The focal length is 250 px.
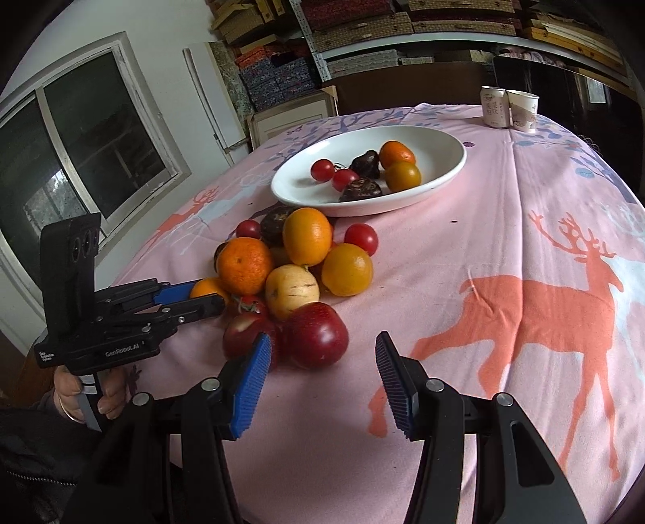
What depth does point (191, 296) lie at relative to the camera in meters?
0.19

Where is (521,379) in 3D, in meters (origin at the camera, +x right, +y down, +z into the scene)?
(0.107, 0.057, 0.094)

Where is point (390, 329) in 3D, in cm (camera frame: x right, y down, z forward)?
(4.1, 3.4, 14.9)

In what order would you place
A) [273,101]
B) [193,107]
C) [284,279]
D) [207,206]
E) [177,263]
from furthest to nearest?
1. [273,101]
2. [193,107]
3. [207,206]
4. [177,263]
5. [284,279]

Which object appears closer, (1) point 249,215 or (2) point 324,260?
(2) point 324,260

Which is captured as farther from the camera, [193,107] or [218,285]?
[193,107]

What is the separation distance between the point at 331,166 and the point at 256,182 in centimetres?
19.6

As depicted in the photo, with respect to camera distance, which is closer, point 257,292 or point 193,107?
point 257,292

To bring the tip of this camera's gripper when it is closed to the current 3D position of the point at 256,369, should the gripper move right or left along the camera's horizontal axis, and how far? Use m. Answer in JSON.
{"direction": "left", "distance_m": 0.029}

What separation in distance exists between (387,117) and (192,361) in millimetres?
660

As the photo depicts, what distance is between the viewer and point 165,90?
915 millimetres

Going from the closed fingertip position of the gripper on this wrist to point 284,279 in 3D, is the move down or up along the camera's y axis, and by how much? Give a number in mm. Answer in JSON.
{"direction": "up", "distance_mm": 33}

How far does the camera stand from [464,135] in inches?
13.91

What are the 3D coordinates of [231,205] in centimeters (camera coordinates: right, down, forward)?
(-16.1, -11.9, 39.6)

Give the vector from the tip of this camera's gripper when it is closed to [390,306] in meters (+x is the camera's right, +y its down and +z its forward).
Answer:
(0.043, -0.015, 0.033)

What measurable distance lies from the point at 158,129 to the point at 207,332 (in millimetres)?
1512

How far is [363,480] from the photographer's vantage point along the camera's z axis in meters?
0.09

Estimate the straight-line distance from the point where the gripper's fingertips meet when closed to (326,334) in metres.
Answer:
0.005

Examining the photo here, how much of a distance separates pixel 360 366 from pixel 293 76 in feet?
5.53

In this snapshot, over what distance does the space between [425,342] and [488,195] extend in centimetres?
18.9

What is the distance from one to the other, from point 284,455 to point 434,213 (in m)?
0.23

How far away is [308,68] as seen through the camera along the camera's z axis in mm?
1114

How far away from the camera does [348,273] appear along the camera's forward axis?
164 millimetres

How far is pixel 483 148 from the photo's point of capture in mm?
298

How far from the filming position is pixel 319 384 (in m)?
0.14

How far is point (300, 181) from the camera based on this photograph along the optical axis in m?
0.34

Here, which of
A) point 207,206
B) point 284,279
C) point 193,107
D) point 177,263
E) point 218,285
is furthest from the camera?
point 193,107
